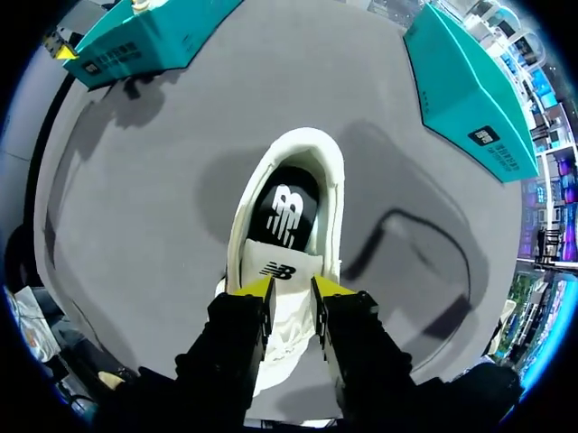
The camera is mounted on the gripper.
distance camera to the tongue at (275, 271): 0.123m
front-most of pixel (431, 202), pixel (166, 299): pixel (166, 299)
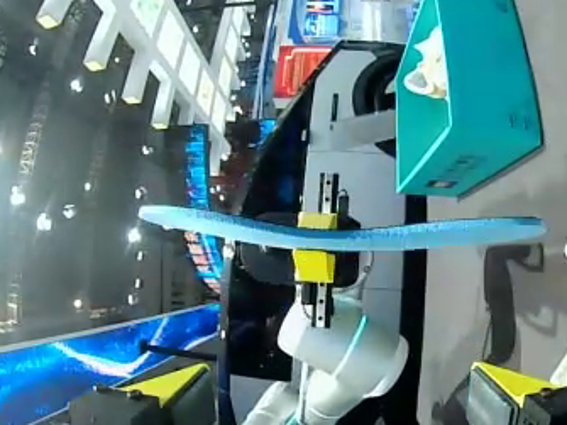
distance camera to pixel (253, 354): 2.695m
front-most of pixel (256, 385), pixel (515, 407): pixel (515, 407)
